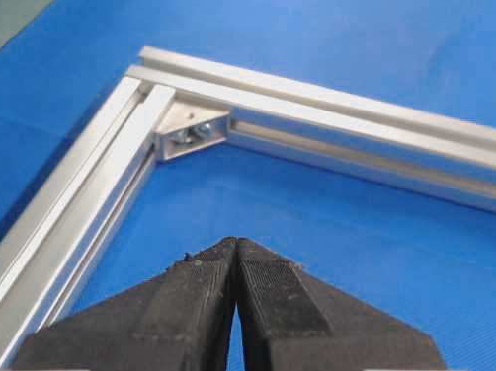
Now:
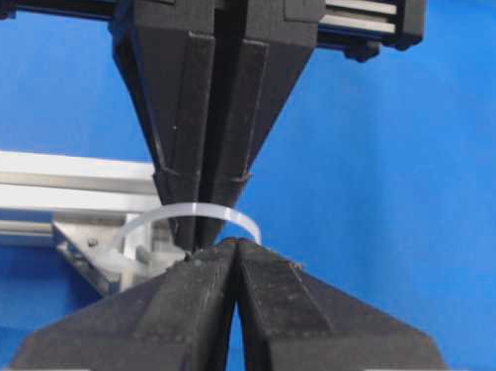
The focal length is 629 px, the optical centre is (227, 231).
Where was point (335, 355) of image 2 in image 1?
on the gripper
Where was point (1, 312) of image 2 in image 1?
out of view
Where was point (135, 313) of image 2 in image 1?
on the gripper
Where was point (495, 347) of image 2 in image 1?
out of view
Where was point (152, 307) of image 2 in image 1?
on the gripper
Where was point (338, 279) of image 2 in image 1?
out of view
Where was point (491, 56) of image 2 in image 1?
out of view
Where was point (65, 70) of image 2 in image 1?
out of view
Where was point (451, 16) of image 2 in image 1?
out of view
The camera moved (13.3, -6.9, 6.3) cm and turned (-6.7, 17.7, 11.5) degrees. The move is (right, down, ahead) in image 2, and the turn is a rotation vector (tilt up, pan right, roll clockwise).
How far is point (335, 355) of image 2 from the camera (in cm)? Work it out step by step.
In image 1: it moves with the camera, so can't triangulate
Estimated depth ≈ 7.1 cm
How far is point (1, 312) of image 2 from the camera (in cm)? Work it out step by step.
In image 1: out of view, so can't triangulate
Estimated depth ≈ 25.4 cm
